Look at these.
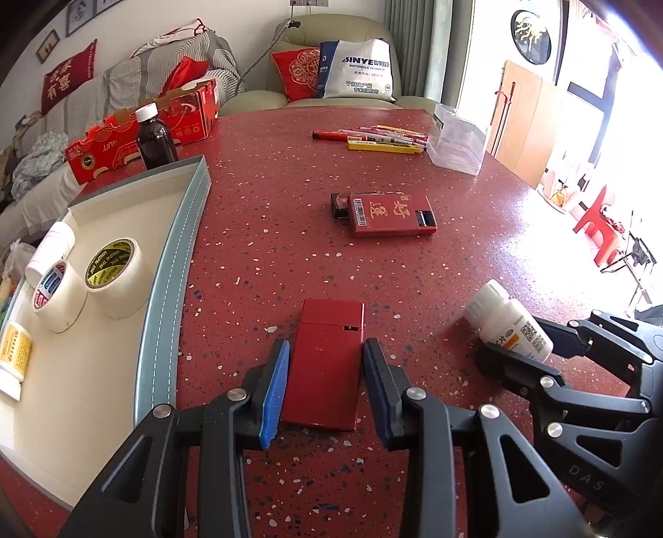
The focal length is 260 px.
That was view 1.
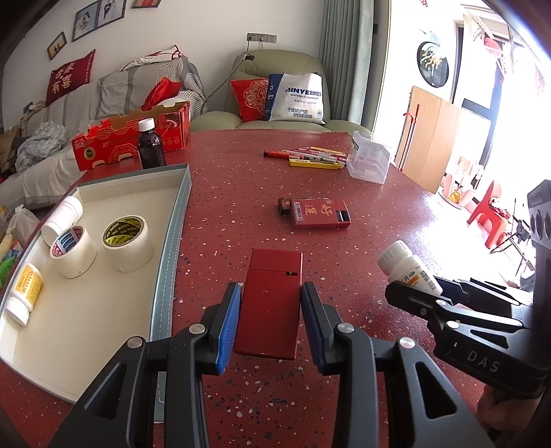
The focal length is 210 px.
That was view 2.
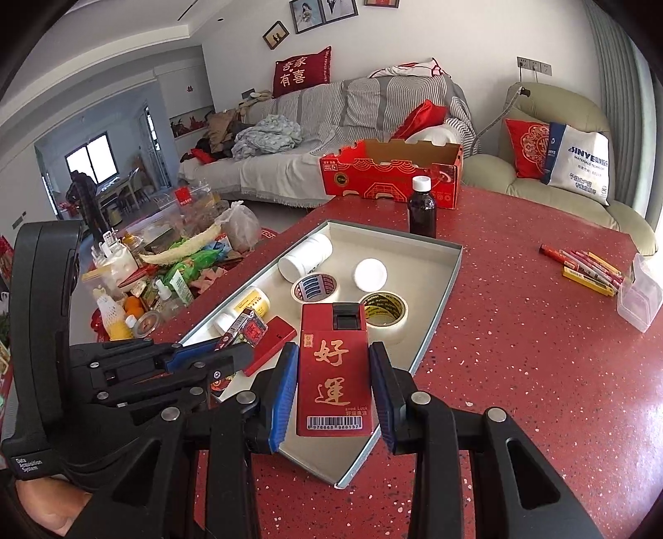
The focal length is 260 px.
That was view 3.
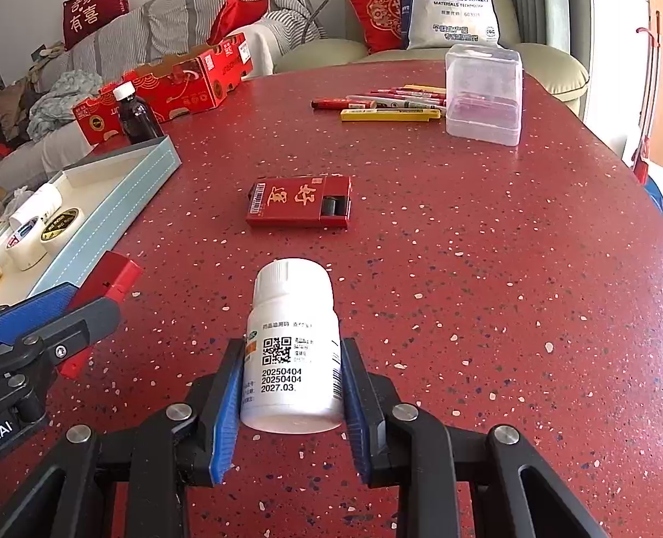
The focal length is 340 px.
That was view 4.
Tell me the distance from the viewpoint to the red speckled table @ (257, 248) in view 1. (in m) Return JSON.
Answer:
{"result_m": 0.175}
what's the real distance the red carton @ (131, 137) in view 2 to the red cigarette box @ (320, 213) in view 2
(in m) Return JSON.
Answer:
{"result_m": 0.419}
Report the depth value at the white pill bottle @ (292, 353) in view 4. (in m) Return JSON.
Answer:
{"result_m": 0.097}
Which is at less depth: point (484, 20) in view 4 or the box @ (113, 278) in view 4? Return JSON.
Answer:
{"result": "box @ (113, 278) in view 4"}
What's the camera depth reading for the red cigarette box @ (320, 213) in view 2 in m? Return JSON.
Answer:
{"result_m": 0.230}
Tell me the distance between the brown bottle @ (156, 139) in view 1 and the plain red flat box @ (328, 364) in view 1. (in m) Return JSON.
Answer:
{"result_m": 0.276}
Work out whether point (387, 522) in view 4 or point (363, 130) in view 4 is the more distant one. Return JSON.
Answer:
{"result": "point (363, 130) in view 4"}
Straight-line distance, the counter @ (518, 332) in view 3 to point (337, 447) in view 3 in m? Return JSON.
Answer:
{"result_m": 0.211}
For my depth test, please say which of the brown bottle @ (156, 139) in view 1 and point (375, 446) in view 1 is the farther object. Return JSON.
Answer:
{"result": "brown bottle @ (156, 139) in view 1"}
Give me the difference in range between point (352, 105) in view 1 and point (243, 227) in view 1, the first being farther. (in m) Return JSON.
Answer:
{"result_m": 0.610}
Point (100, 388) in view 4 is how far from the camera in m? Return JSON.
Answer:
{"result_m": 0.145}
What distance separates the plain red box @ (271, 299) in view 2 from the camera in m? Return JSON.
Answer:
{"result_m": 0.115}
